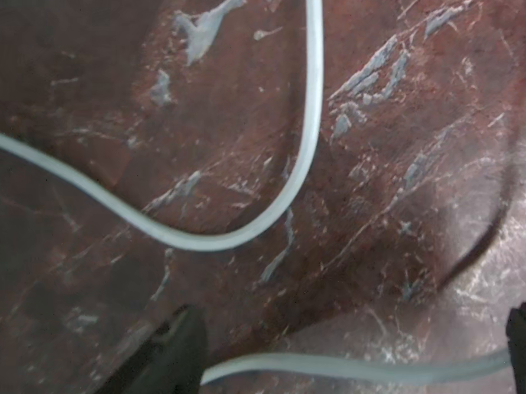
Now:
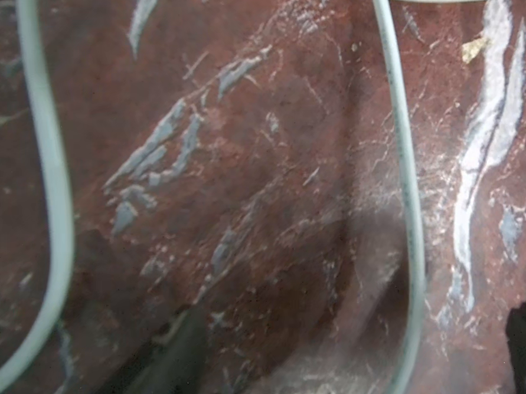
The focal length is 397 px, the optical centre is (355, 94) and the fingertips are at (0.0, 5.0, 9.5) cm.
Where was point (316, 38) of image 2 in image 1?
out of view
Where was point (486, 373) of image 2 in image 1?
out of view
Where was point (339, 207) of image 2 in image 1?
[518, 152]
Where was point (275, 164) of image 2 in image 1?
[466, 103]
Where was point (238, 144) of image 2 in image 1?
[436, 81]
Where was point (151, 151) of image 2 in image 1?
[366, 76]
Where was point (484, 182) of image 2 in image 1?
out of view
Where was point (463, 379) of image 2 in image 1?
out of view
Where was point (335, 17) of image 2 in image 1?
out of view
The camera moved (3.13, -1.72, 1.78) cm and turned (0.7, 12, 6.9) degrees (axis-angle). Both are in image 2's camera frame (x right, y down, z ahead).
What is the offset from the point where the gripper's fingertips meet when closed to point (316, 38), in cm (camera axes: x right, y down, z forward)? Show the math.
Same point in image 1: out of view, so can't triangulate
Depth ≈ 11.9 cm
Right of the camera = (x - centre x) × depth / focal length = (316 - 355) × 11.9 / 397 = -1.2 cm
Down from the camera = (y - centre y) × depth / focal length = (38 - 94) × 11.9 / 397 = -1.7 cm
Offset = (right, down, depth) - fingertips = (-1.2, -1.7, 11.9) - (0.0, 5.0, 9.5) = (-1.2, -6.7, 2.4) cm
Between the fingers? no
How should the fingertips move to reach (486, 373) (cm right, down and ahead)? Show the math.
Same point in image 1: out of view, so can't triangulate
Depth ≈ 12.6 cm
Right of the camera ≈ 4.2 cm
Down from the camera ≈ 8.3 cm
Offset = (right, down, depth) - fingertips = (4.2, 8.3, 12.6) - (0.0, 5.0, 9.5) = (4.2, 3.3, 3.1) cm
Between the fingers? no
